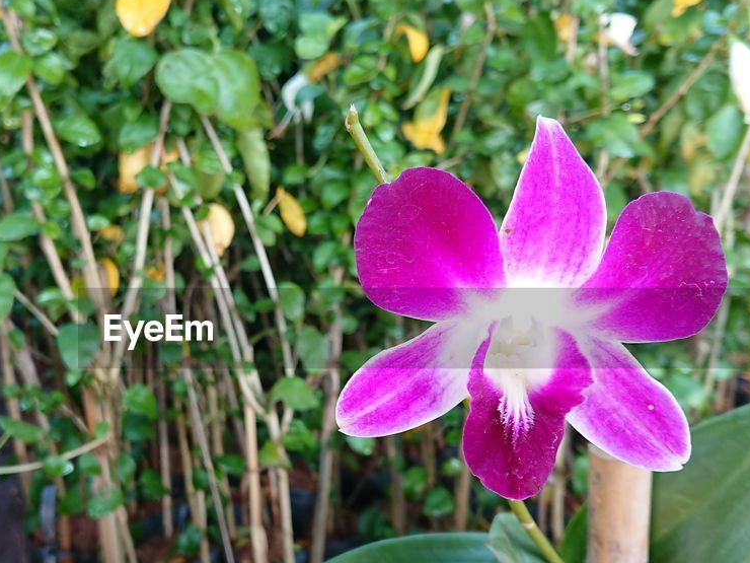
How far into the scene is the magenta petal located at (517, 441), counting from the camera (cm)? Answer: 13.9 cm
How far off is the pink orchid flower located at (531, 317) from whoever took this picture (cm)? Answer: 14.6 cm
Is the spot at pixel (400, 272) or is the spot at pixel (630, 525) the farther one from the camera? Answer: the spot at pixel (630, 525)
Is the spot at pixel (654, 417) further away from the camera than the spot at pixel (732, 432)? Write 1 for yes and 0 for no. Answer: 0
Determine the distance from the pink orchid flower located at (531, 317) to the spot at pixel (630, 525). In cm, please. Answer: 9.2 cm
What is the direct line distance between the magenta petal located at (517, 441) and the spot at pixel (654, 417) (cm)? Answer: 2.9 cm
